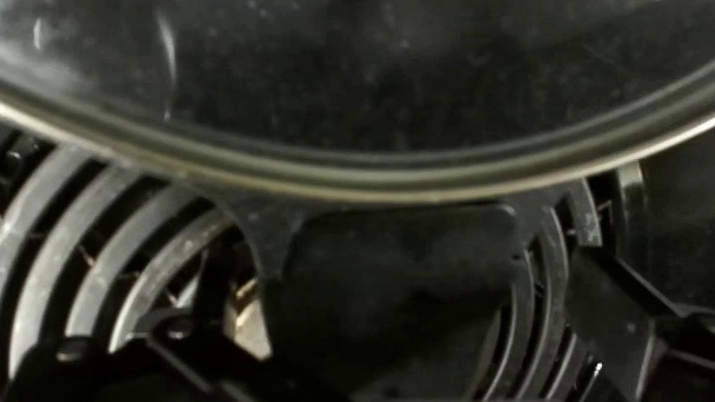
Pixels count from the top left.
is the point at (x=564, y=358) behind the point at (x=15, y=345) depth-wise
Reply YES or NO.
=> YES.
Determine whether the point at (x=33, y=140) is positioned at a distance of less than 9 cm from the camera. Reply YES or NO.
=> NO.
Does the point at (x=543, y=264) lie beyond 10 cm of the camera? Reply YES or NO.
=> YES.
Does the point at (x=170, y=239) or the point at (x=556, y=233) sit farther from the camera? Tell me briefly.
=> It's the point at (x=556, y=233).
